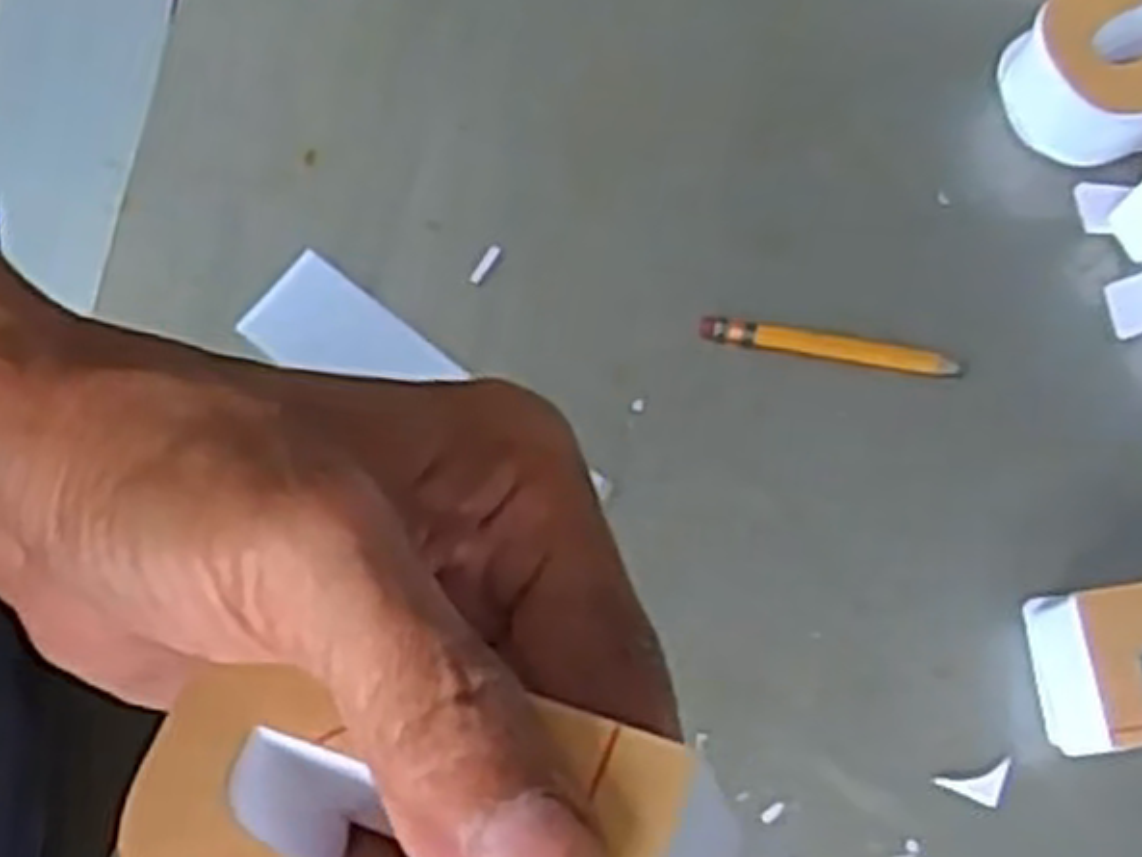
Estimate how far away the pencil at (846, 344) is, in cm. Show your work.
Opposite edges: (699, 328), (961, 368)
Physical size across the line of sight: about 9.3 cm
Apparent size = sqrt((961 - 699)^2 + (368 - 328)^2) = 265 px
Focal length: about 1500 px
Distance from the camera = focal length * physical size / apparent size = 1500 * 9.3 / 265 = 52.6 cm
